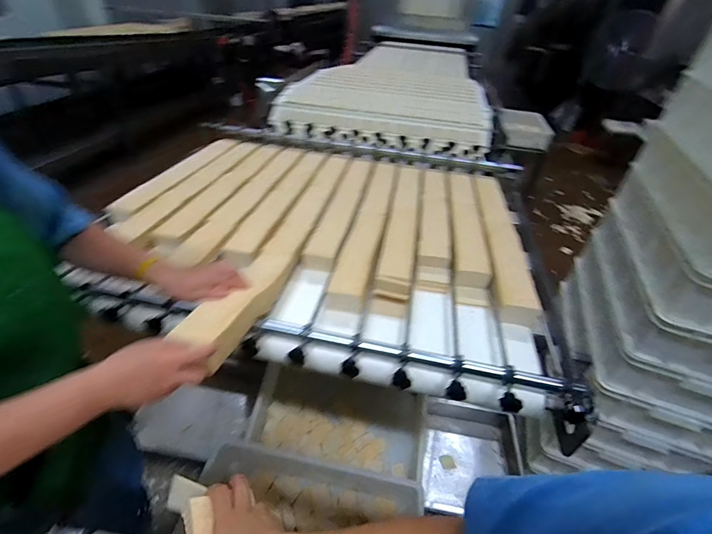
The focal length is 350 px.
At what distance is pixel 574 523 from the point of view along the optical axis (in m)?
0.216

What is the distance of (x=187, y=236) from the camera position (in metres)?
0.892

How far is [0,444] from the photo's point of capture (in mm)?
347

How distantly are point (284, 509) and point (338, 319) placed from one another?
748 mm

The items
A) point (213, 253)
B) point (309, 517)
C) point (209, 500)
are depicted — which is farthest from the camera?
point (309, 517)

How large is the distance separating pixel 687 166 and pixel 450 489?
1289 millimetres

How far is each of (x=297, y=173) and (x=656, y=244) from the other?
1.058m

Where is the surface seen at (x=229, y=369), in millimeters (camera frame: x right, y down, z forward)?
(-584, 472, 1597)

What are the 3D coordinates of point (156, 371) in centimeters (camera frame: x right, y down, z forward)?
(-26.5, 13.8, 46.1)

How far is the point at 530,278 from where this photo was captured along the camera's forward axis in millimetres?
767

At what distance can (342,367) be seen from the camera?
61.2 centimetres

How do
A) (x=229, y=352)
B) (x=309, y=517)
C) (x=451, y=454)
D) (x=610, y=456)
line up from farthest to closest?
(x=451, y=454), (x=610, y=456), (x=309, y=517), (x=229, y=352)

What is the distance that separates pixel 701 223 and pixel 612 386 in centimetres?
49.5

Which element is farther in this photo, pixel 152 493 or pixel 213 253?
pixel 152 493

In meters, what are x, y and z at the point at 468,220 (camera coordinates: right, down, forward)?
(0.314, -0.129, 0.971)

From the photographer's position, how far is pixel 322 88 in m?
1.993

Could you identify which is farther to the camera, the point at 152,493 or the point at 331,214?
the point at 152,493

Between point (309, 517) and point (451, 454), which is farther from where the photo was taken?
point (451, 454)

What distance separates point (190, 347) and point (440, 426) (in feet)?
4.322

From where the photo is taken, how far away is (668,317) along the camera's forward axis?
2.679ft

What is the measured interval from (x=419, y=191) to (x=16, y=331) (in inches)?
38.65

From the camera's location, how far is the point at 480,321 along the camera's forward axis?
76.5 centimetres

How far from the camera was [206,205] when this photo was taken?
38.43 inches
